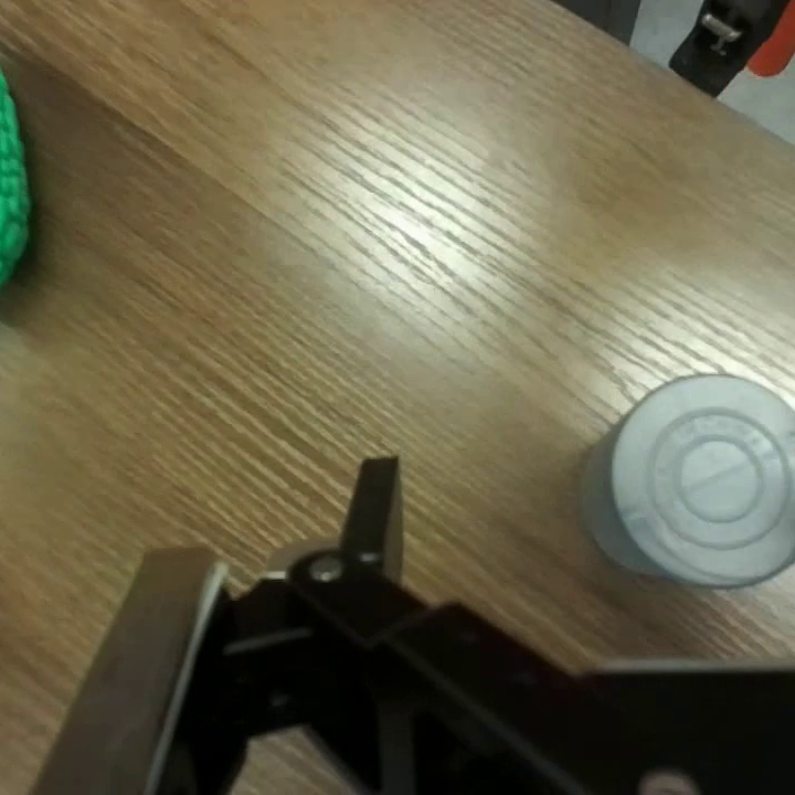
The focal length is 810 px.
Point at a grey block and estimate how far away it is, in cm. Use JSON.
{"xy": [717, 480], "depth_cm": 16.8}
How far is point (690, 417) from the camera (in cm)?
17.1
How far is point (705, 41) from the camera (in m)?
0.29
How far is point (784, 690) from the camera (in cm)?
9.3
